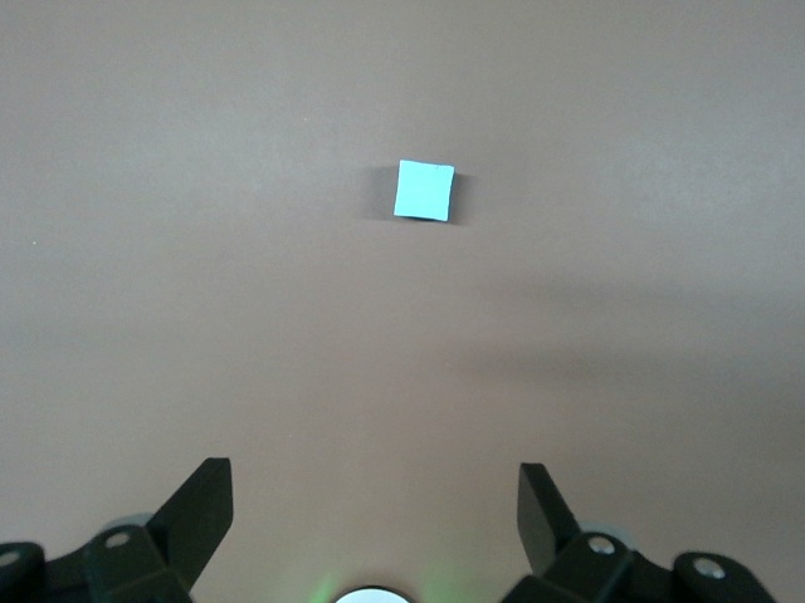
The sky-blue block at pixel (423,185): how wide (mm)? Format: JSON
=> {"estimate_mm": 56}
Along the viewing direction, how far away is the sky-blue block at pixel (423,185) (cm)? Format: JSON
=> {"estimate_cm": 52.6}
